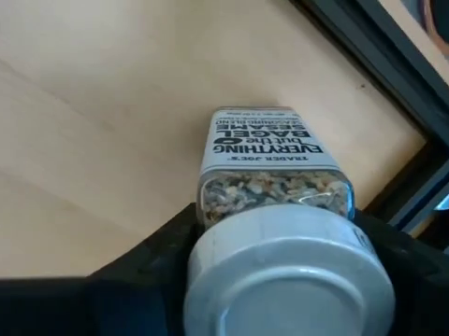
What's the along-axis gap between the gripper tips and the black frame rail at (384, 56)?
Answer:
5.5cm
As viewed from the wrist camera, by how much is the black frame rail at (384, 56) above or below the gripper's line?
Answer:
Up by 5.5cm
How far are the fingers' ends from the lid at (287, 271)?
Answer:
4.9cm
